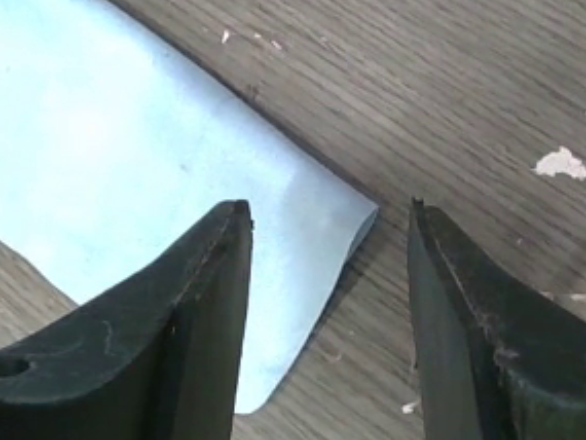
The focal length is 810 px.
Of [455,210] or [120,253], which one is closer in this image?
[455,210]

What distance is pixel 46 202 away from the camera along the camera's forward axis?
8.28 inches

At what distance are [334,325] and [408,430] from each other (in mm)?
28

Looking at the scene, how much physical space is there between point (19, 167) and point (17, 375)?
0.147m

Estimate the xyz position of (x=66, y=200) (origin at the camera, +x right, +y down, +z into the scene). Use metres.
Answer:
(-0.057, -0.005, 0.208)

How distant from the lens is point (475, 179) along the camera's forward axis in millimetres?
173

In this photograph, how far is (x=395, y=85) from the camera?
0.582ft

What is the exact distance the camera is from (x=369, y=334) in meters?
0.184

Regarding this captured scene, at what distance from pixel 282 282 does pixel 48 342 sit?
0.101 metres

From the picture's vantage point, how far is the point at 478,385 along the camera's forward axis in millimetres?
74

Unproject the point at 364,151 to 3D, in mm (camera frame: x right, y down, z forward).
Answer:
(16, -16, 181)

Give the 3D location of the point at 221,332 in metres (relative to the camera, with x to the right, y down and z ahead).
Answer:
(-0.010, 0.015, 0.114)

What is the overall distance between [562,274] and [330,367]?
0.184 feet

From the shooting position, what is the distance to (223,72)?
0.192 meters

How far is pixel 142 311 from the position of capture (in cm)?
9.6

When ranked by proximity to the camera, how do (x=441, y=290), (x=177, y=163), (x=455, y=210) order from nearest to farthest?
1. (x=441, y=290)
2. (x=455, y=210)
3. (x=177, y=163)

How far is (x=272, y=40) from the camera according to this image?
0.612 feet

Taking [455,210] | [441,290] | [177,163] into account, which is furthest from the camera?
[177,163]

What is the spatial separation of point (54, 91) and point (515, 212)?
0.387 ft

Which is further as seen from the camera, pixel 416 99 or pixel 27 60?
pixel 27 60

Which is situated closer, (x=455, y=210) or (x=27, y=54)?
(x=455, y=210)

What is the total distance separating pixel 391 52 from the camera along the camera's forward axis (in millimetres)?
177
